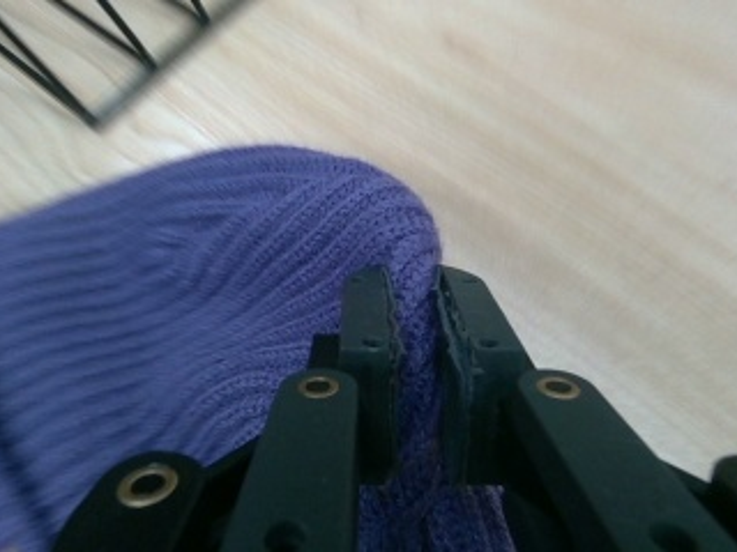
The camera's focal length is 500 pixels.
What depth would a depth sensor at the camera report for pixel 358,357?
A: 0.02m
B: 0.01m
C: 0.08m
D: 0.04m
C
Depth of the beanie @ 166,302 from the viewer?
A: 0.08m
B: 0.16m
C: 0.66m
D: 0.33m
B
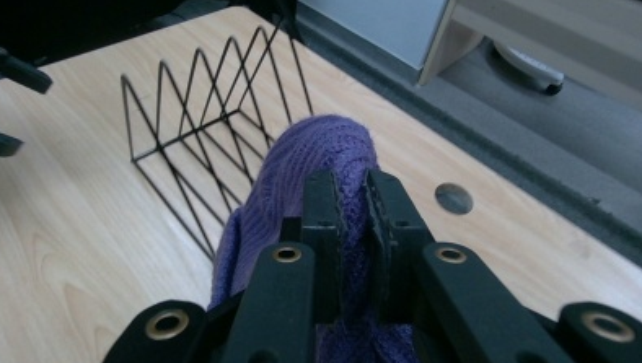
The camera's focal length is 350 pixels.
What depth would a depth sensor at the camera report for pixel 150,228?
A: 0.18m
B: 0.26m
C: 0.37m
C
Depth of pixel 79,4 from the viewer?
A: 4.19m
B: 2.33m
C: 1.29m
C
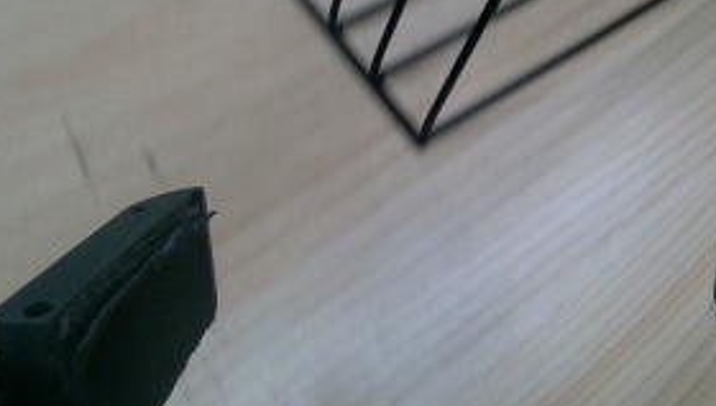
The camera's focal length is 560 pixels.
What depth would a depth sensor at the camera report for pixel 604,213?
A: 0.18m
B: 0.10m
A
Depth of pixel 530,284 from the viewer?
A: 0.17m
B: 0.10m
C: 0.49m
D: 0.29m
A
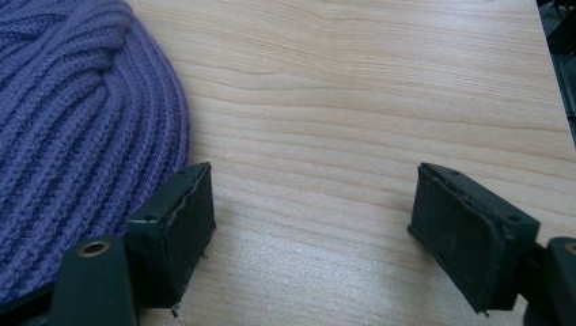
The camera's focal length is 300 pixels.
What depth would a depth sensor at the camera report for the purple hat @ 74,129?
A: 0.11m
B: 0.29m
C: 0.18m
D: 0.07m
A
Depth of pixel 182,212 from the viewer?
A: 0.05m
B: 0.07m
B
